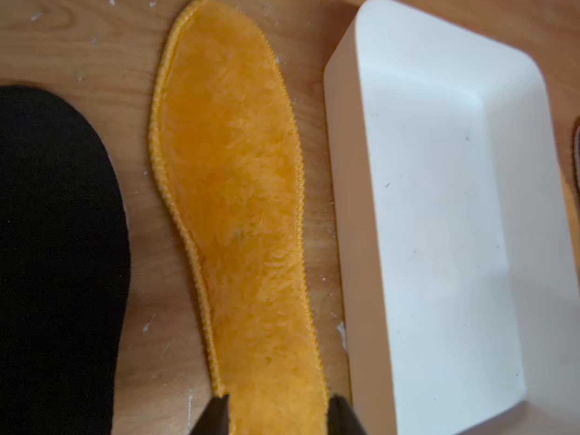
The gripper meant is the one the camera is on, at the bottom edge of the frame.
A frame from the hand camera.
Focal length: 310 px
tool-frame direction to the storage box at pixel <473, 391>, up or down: down
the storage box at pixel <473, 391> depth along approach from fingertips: 8.9 centimetres
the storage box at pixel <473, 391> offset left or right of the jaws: 14.4 centimetres to the right
